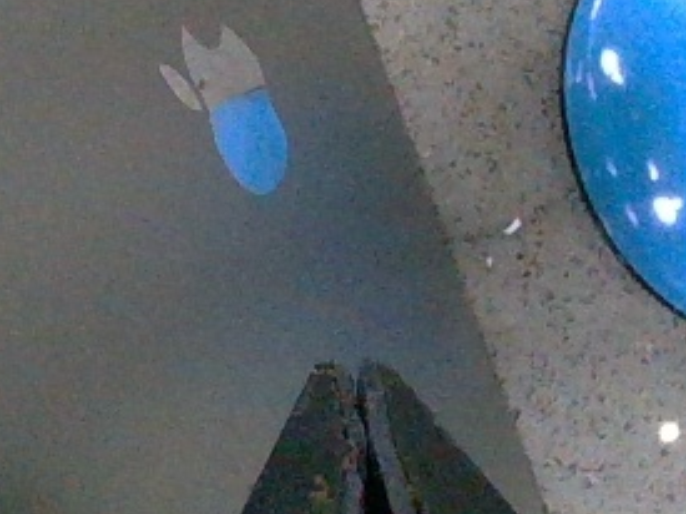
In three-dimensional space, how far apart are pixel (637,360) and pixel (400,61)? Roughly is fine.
11 centimeters

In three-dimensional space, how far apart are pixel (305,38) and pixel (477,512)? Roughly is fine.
19 centimeters

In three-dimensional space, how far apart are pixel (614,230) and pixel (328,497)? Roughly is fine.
23 centimeters

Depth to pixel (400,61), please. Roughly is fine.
28 centimeters

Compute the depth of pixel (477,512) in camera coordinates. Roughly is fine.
8 centimeters

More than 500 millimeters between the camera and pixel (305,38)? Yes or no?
No

